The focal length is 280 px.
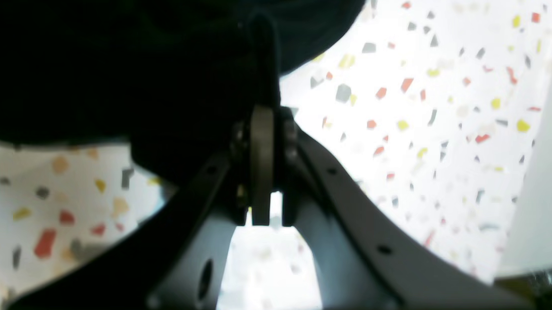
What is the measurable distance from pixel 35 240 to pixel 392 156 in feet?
0.86

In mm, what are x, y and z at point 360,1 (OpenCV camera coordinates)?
(59, -107, 190)

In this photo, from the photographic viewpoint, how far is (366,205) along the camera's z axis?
0.230 feet

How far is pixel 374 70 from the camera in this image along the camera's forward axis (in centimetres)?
21.0

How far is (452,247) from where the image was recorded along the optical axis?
27.6cm

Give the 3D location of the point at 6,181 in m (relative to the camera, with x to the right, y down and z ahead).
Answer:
(-0.159, 0.015, 0.157)

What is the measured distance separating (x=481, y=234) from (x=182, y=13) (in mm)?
335

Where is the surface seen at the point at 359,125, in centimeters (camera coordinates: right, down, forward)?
(6.5, -2.3, 21.7)

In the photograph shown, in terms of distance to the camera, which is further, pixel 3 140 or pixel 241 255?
pixel 241 255

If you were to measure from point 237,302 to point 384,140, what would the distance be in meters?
0.17

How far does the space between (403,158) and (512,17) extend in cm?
15.6

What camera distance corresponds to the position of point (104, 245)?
0.18 metres

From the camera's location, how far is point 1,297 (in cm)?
16.6

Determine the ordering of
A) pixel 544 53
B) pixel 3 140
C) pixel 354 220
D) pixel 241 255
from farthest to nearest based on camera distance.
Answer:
pixel 544 53 > pixel 241 255 > pixel 3 140 > pixel 354 220

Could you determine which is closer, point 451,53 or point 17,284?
point 17,284

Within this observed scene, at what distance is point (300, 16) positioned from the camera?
16.9 cm

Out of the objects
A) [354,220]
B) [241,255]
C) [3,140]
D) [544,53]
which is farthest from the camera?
[544,53]

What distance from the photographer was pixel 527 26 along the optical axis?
0.25m

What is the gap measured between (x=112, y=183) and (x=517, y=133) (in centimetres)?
35.6

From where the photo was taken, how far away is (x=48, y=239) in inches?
6.68

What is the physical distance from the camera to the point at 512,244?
0.999ft

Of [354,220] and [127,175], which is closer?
[354,220]

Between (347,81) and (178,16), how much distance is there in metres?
0.12
